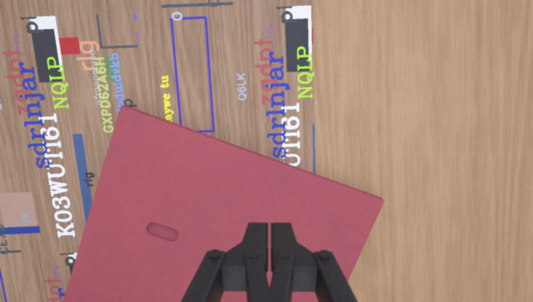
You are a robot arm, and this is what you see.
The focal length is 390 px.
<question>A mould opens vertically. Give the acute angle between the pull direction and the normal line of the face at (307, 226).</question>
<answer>About 0 deg.</answer>
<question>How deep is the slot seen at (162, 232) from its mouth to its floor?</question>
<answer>About 0.3 cm.</answer>
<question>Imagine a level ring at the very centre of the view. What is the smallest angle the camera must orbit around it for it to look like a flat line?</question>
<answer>About 78 deg.</answer>
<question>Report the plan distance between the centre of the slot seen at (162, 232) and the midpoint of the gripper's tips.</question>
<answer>About 8.8 cm.</answer>
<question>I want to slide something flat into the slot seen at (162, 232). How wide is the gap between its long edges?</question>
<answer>About 1.1 cm.</answer>
